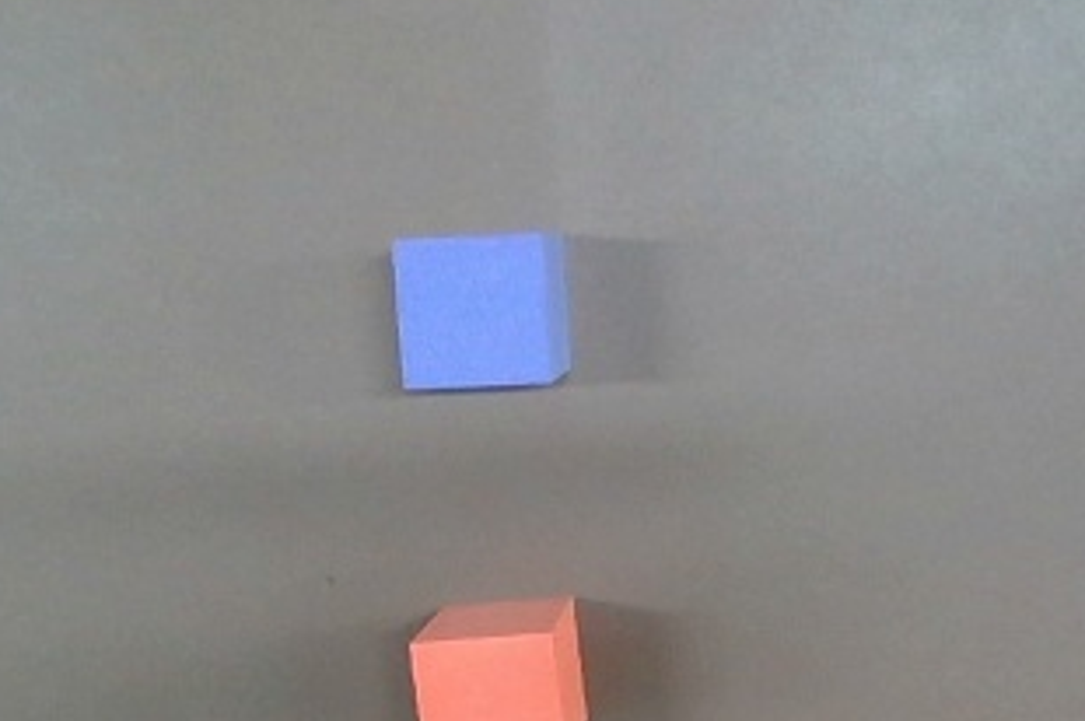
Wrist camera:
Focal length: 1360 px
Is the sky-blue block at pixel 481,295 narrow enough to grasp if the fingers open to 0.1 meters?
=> yes
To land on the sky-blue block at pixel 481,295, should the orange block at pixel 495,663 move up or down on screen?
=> up
